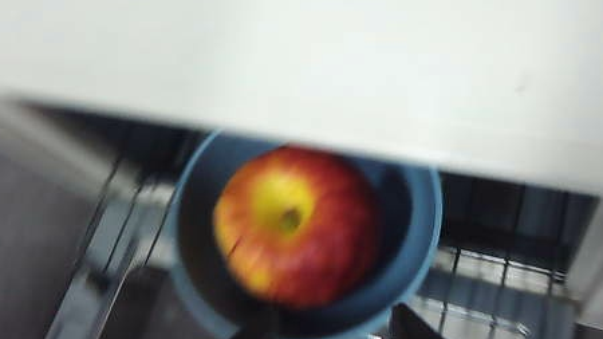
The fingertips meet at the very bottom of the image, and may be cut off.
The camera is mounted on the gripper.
To be level with the apple at [292, 224], the gripper must still advance 12 cm.
The distance from the fingertips to the bowl at [422, 243] is 13 cm.
Relative to my fingers, the apple at [292, 224] is on my left.
